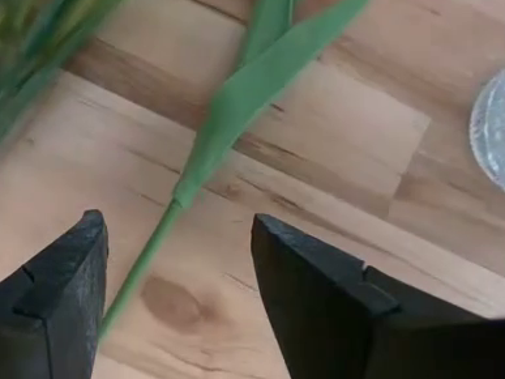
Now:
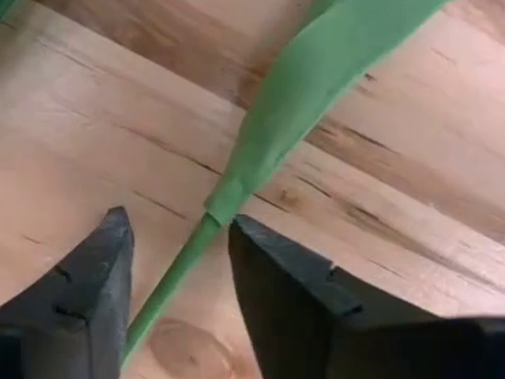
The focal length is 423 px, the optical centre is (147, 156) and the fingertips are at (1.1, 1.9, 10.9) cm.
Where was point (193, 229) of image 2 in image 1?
[164, 211]
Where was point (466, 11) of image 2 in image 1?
[338, 64]
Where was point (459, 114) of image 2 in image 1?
[342, 131]
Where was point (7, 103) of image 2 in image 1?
[45, 133]
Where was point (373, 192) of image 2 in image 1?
[291, 186]
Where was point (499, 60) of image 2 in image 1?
[362, 94]
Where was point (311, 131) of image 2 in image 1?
[238, 143]
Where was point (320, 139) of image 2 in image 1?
[252, 151]
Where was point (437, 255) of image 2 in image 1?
[341, 230]
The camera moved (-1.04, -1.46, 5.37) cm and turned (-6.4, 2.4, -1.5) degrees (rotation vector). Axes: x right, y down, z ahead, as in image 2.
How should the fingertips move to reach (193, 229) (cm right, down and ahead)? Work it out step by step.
Same point in image 1: (164, 211)
Lens distortion: small
Corrected for the turn = (164, 211) rotated by (6.4, -2.4, 1.5) degrees = (145, 164)
Shift in y = 164 - 229 = -65 px
Pixels from centre = 164 - 156 = 8 px
Depth = (focal length * move down - pixels from centre * move ahead) / shift = (423 * (-1.46) - 8 * 5.37) / (-65) = (-617.58 - 42.96) / (-65) = -660.54 / (-65) = 10.2 cm
Right of the camera = (x - centre x) * depth / focal length = (193 - 147) * 10.2 / 423 = 1.1 cm
Down from the camera = (y - centre y) * depth / focal length = (229 - 156) * 10.2 / 423 = 1.8 cm
Offset = (right, down, depth) - fingertips = (1.1, 1.8, 10.2) - (1.1, 1.9, 10.9) = (0.0, -0.1, -0.7) cm
Between the fingers? yes
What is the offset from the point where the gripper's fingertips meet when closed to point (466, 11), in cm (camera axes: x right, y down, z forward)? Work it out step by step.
Same point in image 1: (338, 64)
Lens distortion: small
Corrected for the turn = (338, 64) rotated by (6.4, -2.4, 1.5) degrees = (325, 20)
Shift in x = 325 - 466 = -141 px
Pixels from centre = 325 - 147 = 178 px
Depth = (focal length * move right - pixels from centre * move ahead) / shift = (423 * (-1.04) - 178 * 5.37) / (-141) = (-439.92 - 955.86) / (-141) = -1395.78 / (-141) = 9.9 cm
Right of the camera = (x - centre x) * depth / focal length = (466 - 147) * 9.9 / 423 = 7.5 cm
Down from the camera = (y - centre y) * depth / focal length = (11 - 156) * 9.9 / 423 = -3.4 cm
Offset = (right, down, depth) - fingertips = (7.5, -3.4, 9.9) - (1.1, 1.9, 10.9) = (6.4, -5.3, -1.0) cm
Between the fingers? no
